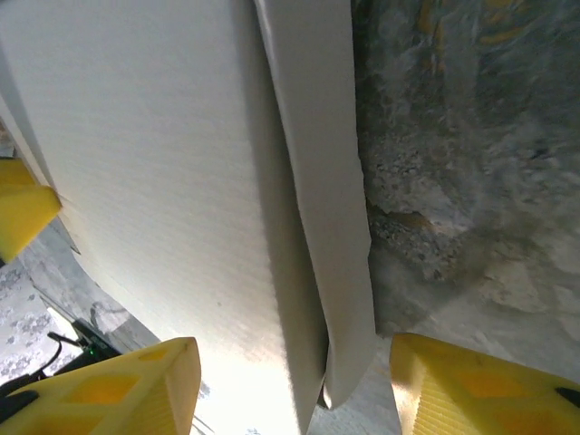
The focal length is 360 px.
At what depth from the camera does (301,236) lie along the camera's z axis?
86 mm

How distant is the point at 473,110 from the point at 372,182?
1.26 inches

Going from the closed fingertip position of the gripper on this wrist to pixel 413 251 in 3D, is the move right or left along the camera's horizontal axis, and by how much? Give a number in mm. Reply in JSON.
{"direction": "right", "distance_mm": 34}

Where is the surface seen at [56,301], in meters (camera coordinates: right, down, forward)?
(-0.407, 0.145, 0.607)

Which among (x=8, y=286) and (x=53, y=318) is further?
(x=53, y=318)

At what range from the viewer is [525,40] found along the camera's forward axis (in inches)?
2.55

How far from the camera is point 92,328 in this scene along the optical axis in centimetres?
51.2

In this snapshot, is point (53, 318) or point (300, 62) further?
point (53, 318)

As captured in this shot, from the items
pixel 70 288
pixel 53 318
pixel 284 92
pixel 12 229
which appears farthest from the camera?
pixel 53 318

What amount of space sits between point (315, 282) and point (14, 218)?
170 millimetres

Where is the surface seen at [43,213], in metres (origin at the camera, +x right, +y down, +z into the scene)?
(-0.136, -0.002, 0.192)

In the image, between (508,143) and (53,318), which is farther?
(53,318)

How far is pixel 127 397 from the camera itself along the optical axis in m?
0.064

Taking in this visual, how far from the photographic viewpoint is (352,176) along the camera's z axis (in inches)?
3.57

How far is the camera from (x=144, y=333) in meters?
0.339

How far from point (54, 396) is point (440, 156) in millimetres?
94

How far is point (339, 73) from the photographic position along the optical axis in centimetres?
7.9

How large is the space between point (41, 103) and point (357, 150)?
5.27 inches

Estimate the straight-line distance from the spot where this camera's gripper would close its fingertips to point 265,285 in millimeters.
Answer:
19

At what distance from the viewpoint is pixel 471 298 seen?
97 mm

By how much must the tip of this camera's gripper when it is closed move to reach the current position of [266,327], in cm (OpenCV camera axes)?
(-0.8, -0.3, 1.0)

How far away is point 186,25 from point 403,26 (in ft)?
0.151

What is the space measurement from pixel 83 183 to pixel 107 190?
2.4 cm

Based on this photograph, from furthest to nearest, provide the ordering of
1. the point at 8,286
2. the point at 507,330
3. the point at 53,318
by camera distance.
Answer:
the point at 53,318 → the point at 8,286 → the point at 507,330

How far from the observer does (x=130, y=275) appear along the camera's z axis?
0.579 ft

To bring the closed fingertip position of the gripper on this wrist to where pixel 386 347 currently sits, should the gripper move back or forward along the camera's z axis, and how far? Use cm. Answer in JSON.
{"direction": "forward", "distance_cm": 3.6}

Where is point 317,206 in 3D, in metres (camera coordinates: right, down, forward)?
(0.006, -0.003, 0.084)
